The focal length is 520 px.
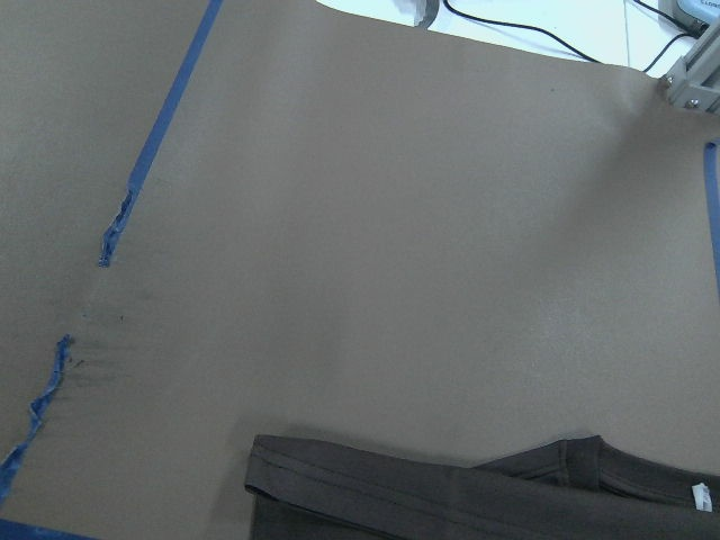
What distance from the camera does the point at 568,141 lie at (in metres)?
0.39

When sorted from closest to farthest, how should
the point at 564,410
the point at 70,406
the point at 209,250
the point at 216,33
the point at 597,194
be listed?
the point at 70,406
the point at 564,410
the point at 209,250
the point at 597,194
the point at 216,33

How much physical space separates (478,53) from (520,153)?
10.0cm

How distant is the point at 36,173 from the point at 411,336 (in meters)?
0.26

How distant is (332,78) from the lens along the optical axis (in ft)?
1.29

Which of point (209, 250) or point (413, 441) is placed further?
point (209, 250)

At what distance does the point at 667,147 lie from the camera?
1.307 ft

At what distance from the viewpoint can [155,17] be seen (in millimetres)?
403

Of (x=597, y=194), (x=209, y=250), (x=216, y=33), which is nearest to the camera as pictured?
(x=209, y=250)

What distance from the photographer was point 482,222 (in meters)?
0.35

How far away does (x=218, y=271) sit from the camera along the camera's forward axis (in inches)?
12.58

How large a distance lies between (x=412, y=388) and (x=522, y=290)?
0.10 metres

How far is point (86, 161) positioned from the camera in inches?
13.50

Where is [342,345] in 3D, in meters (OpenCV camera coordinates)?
(-0.011, 0.043, 0.308)

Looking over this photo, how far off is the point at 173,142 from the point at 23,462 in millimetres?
212

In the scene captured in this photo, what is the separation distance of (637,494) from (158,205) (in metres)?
0.33

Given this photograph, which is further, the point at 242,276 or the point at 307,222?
the point at 307,222

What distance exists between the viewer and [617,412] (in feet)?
1.00

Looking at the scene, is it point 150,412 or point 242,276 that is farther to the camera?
point 242,276

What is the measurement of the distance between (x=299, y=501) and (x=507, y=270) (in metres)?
0.19

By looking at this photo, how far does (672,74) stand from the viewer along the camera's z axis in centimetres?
41.2

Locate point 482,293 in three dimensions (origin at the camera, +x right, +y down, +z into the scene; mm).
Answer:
(77, 13, 331)

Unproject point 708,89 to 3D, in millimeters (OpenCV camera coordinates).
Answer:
(266, -140, 397)
